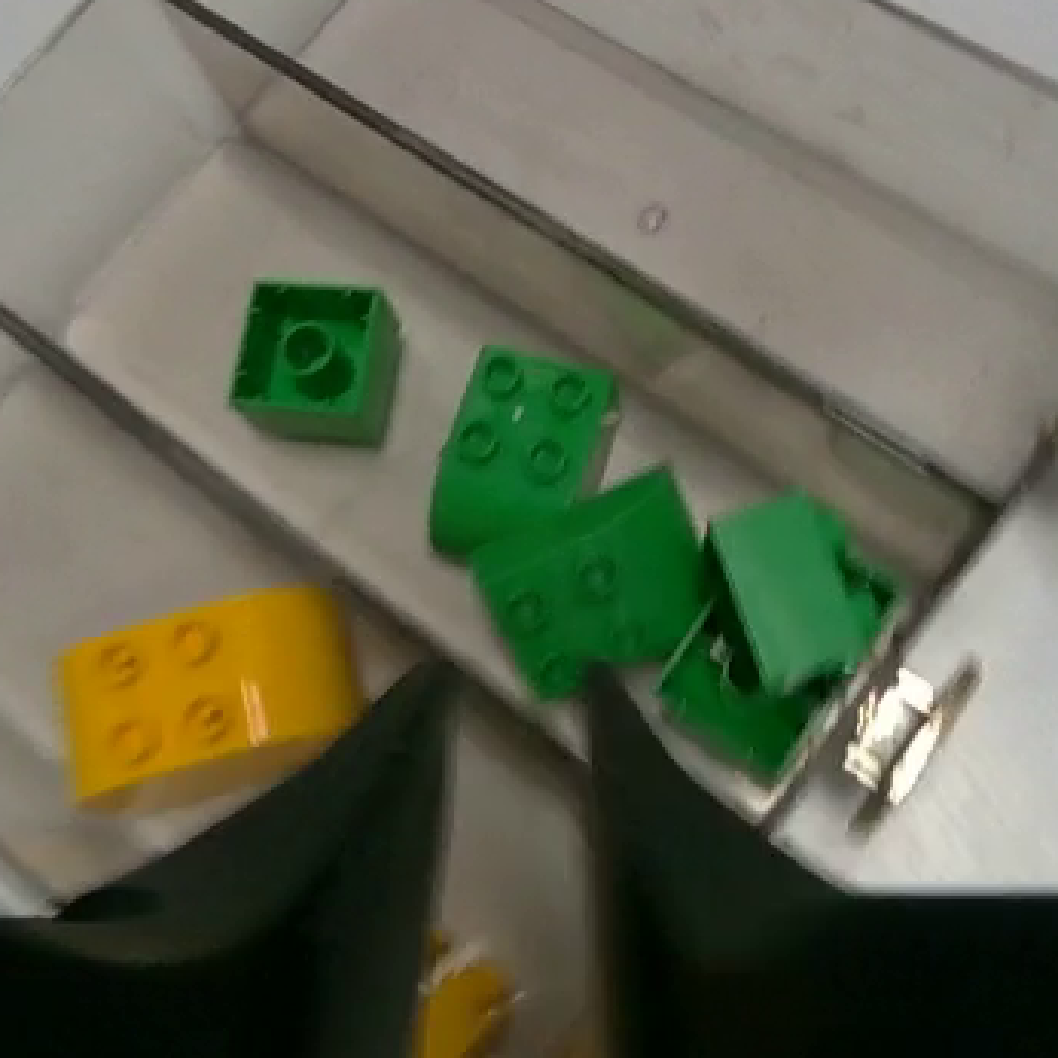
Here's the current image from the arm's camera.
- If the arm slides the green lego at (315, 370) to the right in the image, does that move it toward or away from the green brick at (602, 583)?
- Toward.
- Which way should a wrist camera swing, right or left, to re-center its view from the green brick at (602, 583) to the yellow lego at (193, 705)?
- Left.
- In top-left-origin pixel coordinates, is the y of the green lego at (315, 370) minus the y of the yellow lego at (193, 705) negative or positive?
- Negative.
